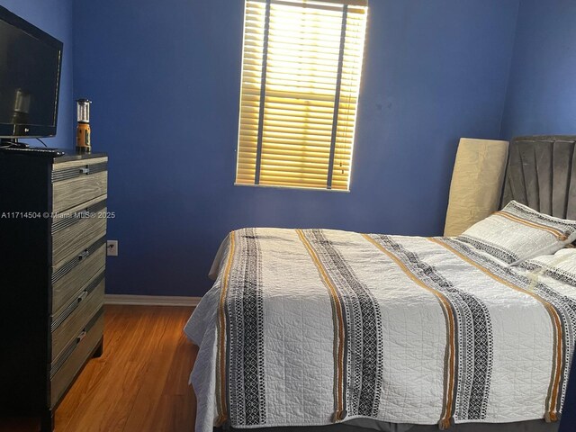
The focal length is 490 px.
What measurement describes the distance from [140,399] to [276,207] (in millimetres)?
1665

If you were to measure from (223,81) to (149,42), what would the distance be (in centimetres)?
54

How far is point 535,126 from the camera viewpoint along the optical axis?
10.5ft

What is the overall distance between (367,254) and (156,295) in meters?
1.72

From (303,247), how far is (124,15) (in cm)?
197

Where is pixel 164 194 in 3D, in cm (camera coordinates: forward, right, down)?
(341, -87, -15)

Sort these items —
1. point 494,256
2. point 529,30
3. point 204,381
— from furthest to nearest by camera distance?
point 529,30 > point 494,256 > point 204,381

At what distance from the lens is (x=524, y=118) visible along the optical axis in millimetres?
3326

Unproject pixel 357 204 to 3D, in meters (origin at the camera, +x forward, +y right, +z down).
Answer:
(3.59, 0.51, -0.08)

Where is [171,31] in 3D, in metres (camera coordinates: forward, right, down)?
(3.24, -0.77, -1.23)

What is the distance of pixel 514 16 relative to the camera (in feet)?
11.4

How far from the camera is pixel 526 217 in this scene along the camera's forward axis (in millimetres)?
2801

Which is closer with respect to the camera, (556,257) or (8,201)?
(8,201)

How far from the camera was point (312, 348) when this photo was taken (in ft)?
5.64

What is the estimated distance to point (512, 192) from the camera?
129 inches

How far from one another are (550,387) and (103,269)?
213 cm

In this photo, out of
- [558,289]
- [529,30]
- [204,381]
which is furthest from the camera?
[529,30]

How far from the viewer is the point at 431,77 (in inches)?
137

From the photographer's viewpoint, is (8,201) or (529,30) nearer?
(8,201)

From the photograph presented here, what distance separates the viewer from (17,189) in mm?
1778

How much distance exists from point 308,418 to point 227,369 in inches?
13.3

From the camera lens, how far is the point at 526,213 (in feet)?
9.39

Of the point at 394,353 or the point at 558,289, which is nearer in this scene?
the point at 394,353
